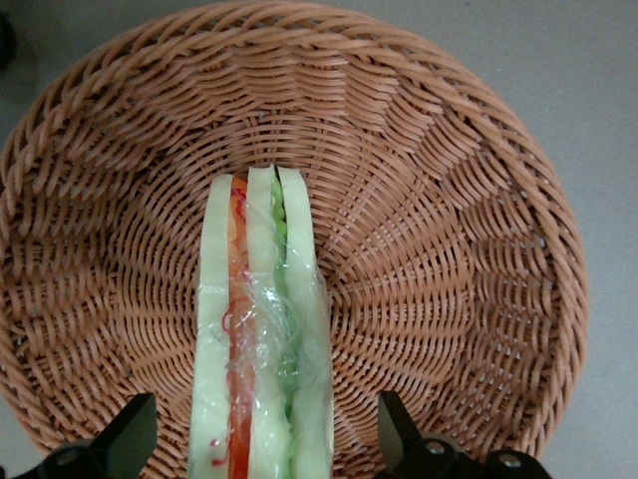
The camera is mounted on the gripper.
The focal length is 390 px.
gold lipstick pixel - gold lipstick not found
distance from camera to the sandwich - 6 inches
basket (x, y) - (450,201)
